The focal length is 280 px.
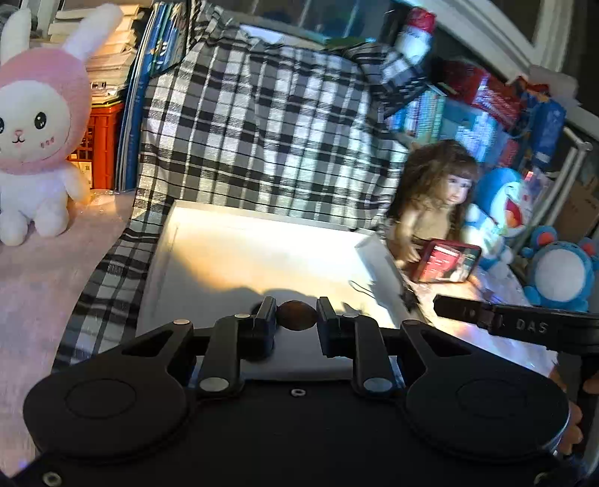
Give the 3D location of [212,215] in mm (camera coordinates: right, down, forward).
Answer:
(-111, -25, 353)

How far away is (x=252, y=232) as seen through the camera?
37.3cm

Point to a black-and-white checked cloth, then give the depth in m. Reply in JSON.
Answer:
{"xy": [255, 124], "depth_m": 0.346}

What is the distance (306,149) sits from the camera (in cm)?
38.7

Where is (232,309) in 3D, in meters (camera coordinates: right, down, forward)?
(-0.065, 0.074, 0.267)

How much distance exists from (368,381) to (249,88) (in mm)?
360

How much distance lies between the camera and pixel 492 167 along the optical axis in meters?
0.567

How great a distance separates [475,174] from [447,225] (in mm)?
115

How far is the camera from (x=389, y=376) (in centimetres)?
6.1

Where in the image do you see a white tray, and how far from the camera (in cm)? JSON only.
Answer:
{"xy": [161, 262], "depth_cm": 26.6}

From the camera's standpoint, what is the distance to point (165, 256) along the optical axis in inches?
11.02

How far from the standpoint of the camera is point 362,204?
433mm

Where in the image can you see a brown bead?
(298,317)

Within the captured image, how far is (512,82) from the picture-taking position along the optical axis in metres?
0.552

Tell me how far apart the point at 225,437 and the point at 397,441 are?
3.4 centimetres

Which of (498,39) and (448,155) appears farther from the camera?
(498,39)

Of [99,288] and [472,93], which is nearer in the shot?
[99,288]

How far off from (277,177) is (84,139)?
30.2 centimetres

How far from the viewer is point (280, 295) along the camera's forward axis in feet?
1.007

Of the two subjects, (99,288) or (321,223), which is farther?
(321,223)

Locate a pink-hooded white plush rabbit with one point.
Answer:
(34, 124)
